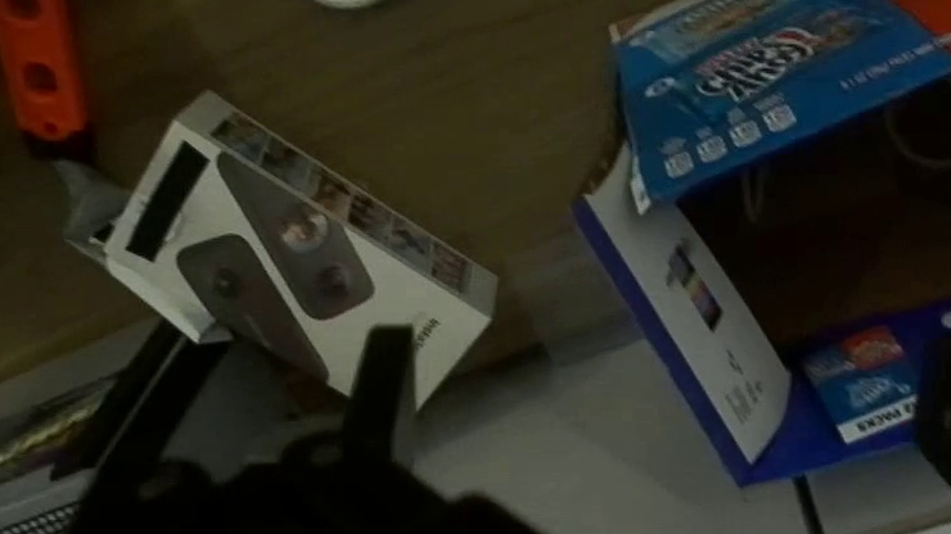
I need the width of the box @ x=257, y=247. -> ~124 millimeters
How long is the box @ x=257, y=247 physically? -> ~233 millimeters
